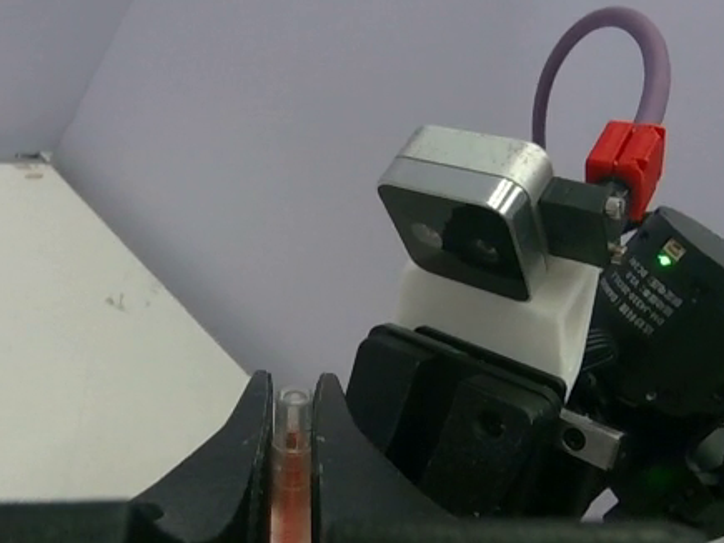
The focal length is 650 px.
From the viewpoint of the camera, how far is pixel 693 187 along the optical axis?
645 mm

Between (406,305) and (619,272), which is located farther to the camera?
(619,272)

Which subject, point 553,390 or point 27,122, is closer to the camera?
point 553,390

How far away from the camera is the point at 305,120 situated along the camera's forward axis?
0.782 metres

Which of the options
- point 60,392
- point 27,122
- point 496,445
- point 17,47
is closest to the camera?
point 496,445

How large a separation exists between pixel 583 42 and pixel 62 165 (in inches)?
27.76

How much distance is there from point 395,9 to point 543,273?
625 millimetres

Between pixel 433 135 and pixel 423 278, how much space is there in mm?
44

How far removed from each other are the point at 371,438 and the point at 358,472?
9.5 cm

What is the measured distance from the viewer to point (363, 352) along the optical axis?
0.183m

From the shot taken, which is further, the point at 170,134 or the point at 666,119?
the point at 170,134

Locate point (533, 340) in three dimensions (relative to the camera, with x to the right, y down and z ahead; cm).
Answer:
(4.6, 1.9, 17.7)

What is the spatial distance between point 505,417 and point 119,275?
28.19 inches

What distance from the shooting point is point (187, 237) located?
0.860 m

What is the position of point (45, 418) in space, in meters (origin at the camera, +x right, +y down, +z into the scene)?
(-0.282, 0.131, 0.555)

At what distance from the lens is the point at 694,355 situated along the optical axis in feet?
0.703

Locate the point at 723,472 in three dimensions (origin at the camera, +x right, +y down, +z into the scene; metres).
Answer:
(0.144, 0.080, 0.259)

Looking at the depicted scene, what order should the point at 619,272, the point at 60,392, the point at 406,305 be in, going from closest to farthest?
the point at 406,305 < the point at 619,272 < the point at 60,392

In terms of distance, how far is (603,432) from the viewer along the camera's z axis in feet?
0.532

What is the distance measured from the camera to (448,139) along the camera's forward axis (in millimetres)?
170

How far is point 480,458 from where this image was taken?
0.519 ft

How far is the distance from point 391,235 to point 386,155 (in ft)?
0.297

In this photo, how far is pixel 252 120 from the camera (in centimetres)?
80.7
